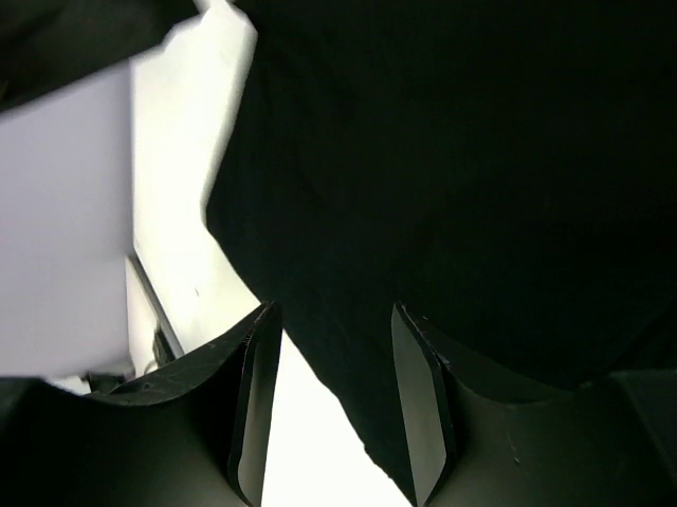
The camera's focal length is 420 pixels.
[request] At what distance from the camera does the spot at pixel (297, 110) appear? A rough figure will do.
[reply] Looks like 27 cm.
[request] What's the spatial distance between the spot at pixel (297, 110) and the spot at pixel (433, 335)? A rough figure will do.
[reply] That's roughly 20 cm.
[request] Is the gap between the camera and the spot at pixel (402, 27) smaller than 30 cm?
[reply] yes
